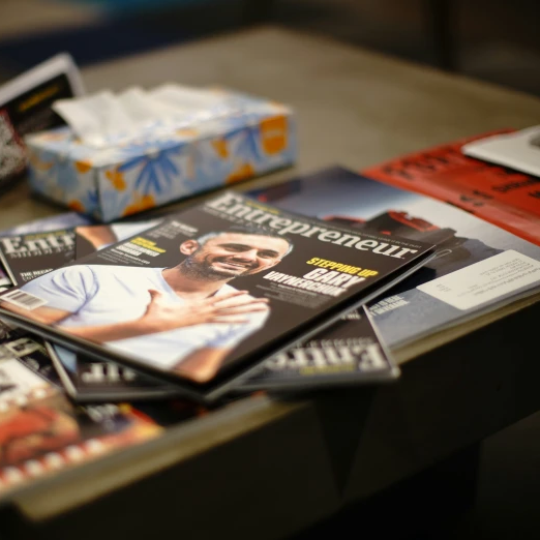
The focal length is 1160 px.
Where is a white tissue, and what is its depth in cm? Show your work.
Pixel: (138, 113)
Opposite edges: (57, 113), (225, 102)
Apparent size = sqrt((225 - 57)^2 + (113 - 102)^2) = 168 px
Actual size ≈ 14.4 cm
Depth = focal length * actual size / apparent size = 1160 * 14.4 / 168 = 99.4 cm
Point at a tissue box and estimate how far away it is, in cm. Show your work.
Pixel: (162, 160)
Opposite edges: (32, 185), (295, 133)
Apparent size = sqrt((295 - 32)^2 + (185 - 133)^2) = 268 px
Actual size ≈ 21.6 cm
Depth = focal length * actual size / apparent size = 1160 * 21.6 / 268 = 93.5 cm
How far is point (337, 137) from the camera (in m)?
1.06
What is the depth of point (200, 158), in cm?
93.8
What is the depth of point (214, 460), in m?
0.65
